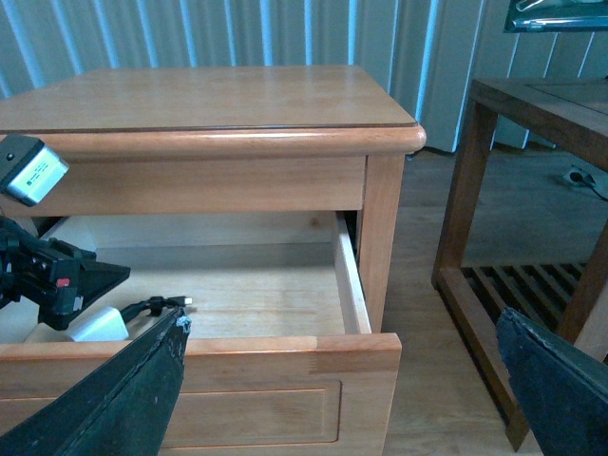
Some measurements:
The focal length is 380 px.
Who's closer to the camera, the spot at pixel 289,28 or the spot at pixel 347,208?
It looks like the spot at pixel 347,208 is nearer.
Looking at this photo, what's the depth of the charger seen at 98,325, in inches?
The camera is 13.9 inches from the charger seen at 98,325.
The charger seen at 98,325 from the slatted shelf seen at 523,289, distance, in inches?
About 32.1 inches apart.
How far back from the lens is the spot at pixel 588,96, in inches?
About 21.3 inches.
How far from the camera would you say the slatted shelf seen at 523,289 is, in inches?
I'd say 32.1 inches.
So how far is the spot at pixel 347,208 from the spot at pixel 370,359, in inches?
Roughly 7.1 inches.
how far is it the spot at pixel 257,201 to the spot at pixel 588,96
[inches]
Best guess: 20.2 inches.
